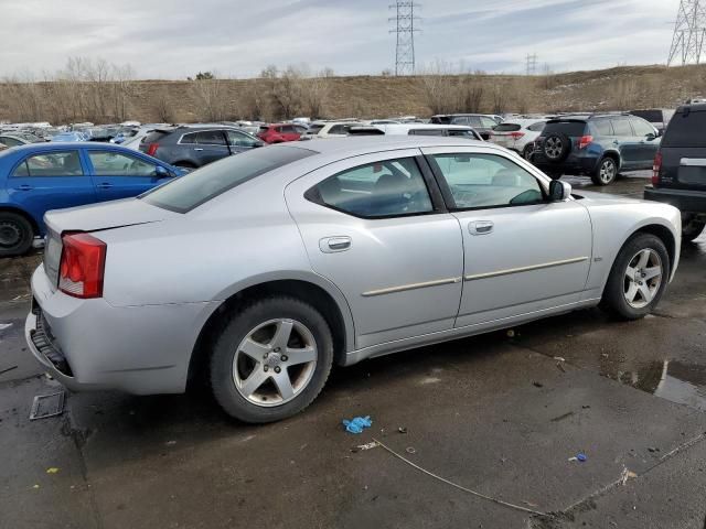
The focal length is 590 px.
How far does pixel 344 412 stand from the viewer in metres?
3.49

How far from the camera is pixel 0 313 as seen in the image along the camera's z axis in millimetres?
5621

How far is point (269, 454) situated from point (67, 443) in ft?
3.66

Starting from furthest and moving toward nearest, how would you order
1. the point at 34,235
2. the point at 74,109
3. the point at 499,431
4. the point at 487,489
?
the point at 74,109
the point at 34,235
the point at 499,431
the point at 487,489

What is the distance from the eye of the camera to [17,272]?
23.9ft

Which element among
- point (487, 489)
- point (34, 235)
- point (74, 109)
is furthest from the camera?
point (74, 109)

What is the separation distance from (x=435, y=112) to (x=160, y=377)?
173 ft

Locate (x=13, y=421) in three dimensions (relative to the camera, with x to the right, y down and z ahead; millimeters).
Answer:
(-1987, 921, 3439)

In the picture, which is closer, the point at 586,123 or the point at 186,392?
the point at 186,392

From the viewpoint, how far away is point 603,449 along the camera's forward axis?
9.98 feet

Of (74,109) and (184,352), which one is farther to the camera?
(74,109)

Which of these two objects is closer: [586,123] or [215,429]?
[215,429]

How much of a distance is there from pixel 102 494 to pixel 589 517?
2196mm

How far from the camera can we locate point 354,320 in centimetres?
344

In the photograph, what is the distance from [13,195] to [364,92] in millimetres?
68204

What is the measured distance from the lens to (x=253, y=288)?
317cm

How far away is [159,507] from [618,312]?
3786 mm

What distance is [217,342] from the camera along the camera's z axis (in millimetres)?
3070

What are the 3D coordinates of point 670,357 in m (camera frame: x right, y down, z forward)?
(2.29, 0.67, 4.23)

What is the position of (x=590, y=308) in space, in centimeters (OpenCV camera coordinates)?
(208, 38, 514)

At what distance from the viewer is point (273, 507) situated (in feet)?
8.64

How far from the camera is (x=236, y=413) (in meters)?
3.21

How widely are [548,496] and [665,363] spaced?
2.01m
